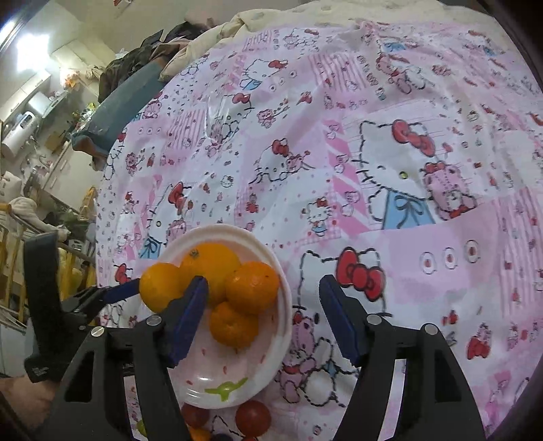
Input: Which is closer to where the photo was taken from, the spot at pixel [112, 99] or the spot at pixel [203, 270]?
A) the spot at pixel [112, 99]
B) the spot at pixel [203, 270]
Output: B) the spot at pixel [203, 270]
Input: Which is closer to where the photo was taken from, the spot at pixel [398, 356] or the spot at pixel [162, 304]?
A) the spot at pixel [398, 356]
B) the spot at pixel [162, 304]
Output: A) the spot at pixel [398, 356]
Input: Which is closer to where the photo was taken from, the patterned cloth at [373, 153] or the spot at pixel [242, 65]?
A) the patterned cloth at [373, 153]
B) the spot at pixel [242, 65]
Output: A) the patterned cloth at [373, 153]
Input: Which is closer to where the photo was taken from, the spot at pixel [396, 232] or the spot at pixel [214, 346]?
A) the spot at pixel [214, 346]
B) the spot at pixel [396, 232]
Output: B) the spot at pixel [396, 232]
Input: I'm wondering how far the spot at pixel [162, 304] is from the patterned cloth at [373, 153].
A) 846mm
B) 393mm
C) 268mm
D) 577mm
Output: C) 268mm
Input: In three-dimensional space, how far apart are the spot at pixel [396, 232] and the spot at pixel [214, 346]?
A) 95mm
B) 205mm
Output: B) 205mm
